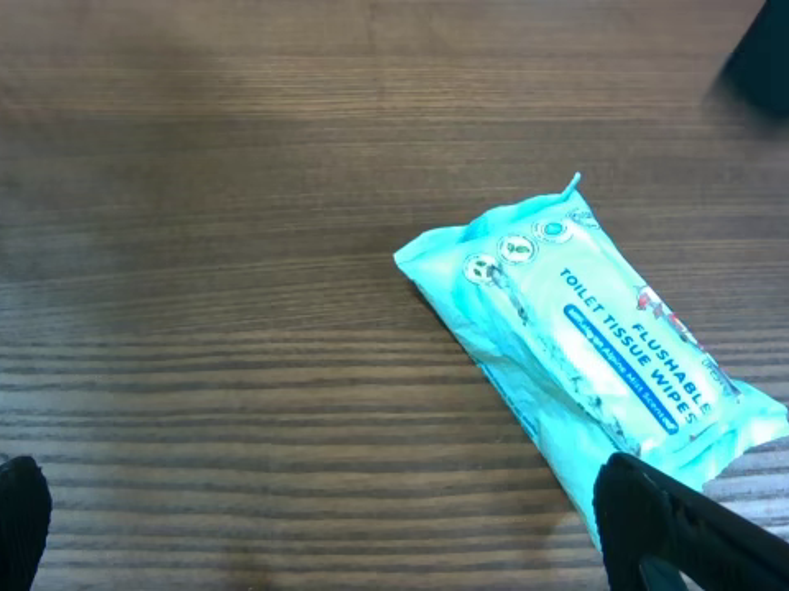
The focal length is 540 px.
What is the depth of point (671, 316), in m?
0.179
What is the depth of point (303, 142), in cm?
26.6
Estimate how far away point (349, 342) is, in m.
0.214
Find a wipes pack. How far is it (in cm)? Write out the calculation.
Position in the image: (610, 383)
Edges: (500, 207), (699, 488)
Span in pixels = sqrt((699 - 500)**2 + (488 - 207)**2) = 344 px
True span ~ 11.9 cm
Depth = focal length * true span / span in pixels = 540 * 11.9 / 344 = 18.7 cm
